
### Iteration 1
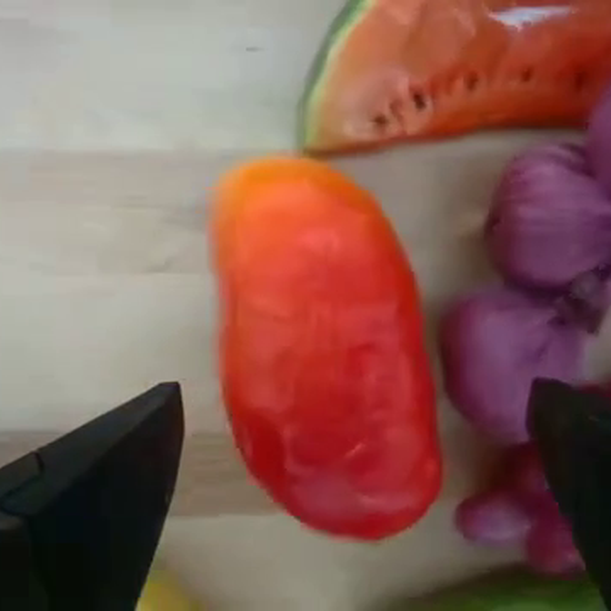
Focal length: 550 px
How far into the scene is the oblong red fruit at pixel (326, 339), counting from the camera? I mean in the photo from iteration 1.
~15.2 centimetres.

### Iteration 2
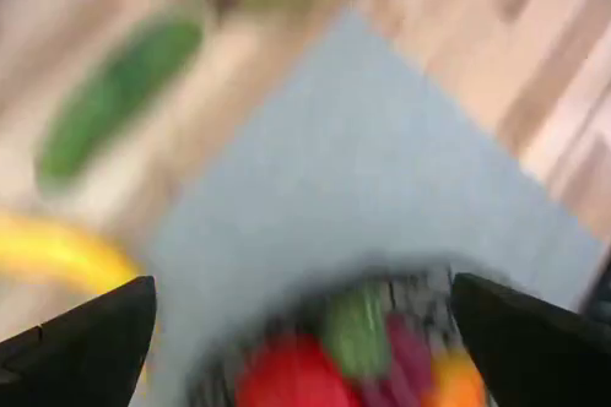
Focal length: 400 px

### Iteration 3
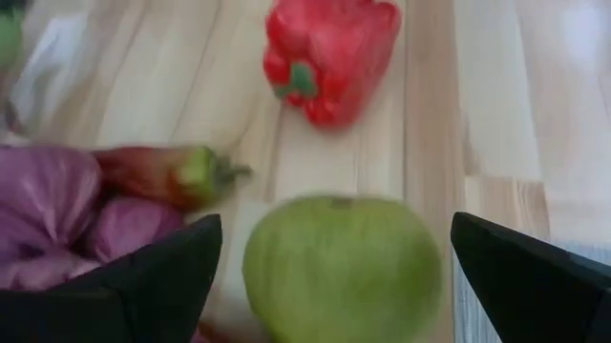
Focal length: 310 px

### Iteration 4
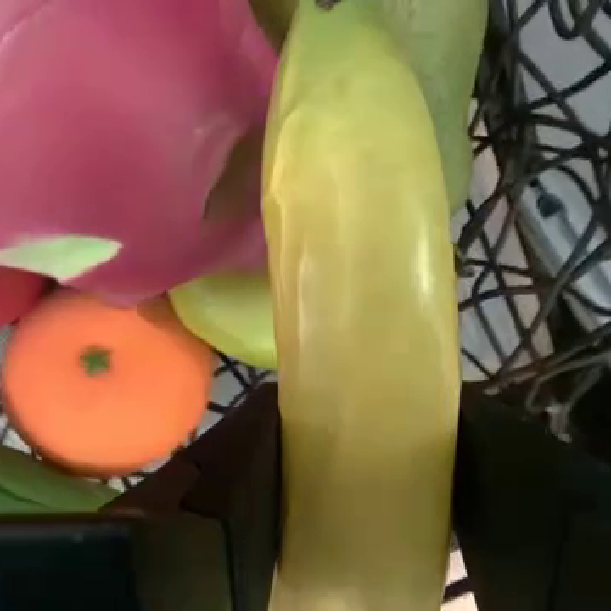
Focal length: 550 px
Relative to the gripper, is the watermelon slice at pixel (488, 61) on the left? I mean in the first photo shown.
Nope.
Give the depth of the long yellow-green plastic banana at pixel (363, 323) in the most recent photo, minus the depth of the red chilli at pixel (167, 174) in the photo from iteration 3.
-8.9 centimetres.
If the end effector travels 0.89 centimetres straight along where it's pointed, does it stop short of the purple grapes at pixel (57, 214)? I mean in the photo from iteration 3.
Yep.
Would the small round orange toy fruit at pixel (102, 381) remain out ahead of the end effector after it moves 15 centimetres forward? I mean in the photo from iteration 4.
Nope.
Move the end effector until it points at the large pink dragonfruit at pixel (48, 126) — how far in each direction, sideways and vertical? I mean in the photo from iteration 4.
5.9 centimetres to the left; 5.3 centimetres up.
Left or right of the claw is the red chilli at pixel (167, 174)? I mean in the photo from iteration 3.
Left.
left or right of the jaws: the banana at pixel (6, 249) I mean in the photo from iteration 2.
Left.
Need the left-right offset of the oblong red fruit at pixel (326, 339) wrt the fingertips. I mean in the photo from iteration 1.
0.4 centimetres to the left.
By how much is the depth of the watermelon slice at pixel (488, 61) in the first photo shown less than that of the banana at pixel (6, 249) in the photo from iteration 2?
7.8 centimetres.
